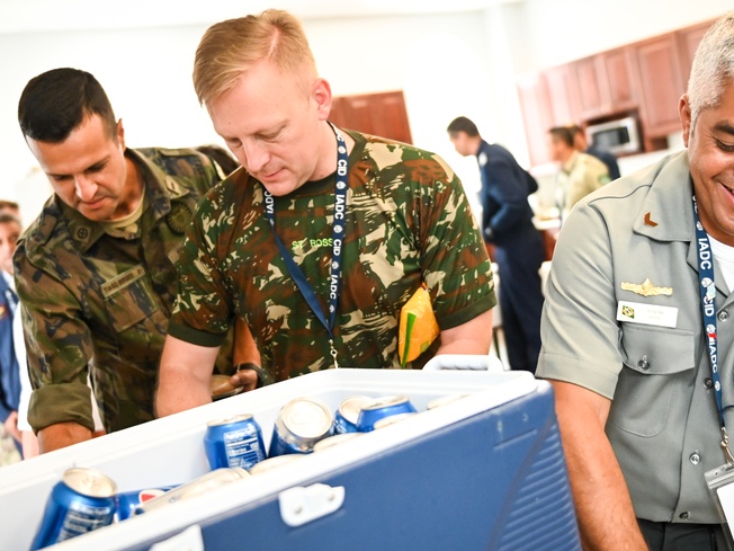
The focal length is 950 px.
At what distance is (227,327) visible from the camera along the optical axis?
1.77m

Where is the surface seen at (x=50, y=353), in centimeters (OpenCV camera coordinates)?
(-64, 16, 193)

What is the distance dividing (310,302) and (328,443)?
730 millimetres

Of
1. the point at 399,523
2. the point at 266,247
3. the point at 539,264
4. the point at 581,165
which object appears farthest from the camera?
the point at 581,165

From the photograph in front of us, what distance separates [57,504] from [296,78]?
0.91m

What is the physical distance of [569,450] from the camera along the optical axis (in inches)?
54.3

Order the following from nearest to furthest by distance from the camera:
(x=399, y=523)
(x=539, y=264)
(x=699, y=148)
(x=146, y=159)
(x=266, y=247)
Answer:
(x=399, y=523), (x=699, y=148), (x=266, y=247), (x=146, y=159), (x=539, y=264)

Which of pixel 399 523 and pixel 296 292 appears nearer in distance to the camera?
pixel 399 523

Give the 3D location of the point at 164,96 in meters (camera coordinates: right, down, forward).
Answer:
(-1.88, -1.67, 8.92)

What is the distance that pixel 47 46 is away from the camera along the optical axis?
8.35m

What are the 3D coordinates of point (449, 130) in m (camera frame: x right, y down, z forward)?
(0.55, -0.97, 6.36)

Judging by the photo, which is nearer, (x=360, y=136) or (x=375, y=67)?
(x=360, y=136)

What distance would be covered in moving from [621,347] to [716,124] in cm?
38

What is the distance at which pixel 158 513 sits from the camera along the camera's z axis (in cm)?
73

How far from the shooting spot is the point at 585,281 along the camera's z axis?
148 cm

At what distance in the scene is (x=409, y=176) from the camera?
1678 millimetres

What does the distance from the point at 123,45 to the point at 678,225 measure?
315 inches

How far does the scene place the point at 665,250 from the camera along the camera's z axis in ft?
4.92

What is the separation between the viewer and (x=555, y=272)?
1528 mm

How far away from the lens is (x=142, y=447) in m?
1.10

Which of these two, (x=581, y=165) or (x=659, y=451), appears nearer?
(x=659, y=451)

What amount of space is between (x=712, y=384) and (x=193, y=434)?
0.83 meters

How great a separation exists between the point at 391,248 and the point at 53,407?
0.71 metres
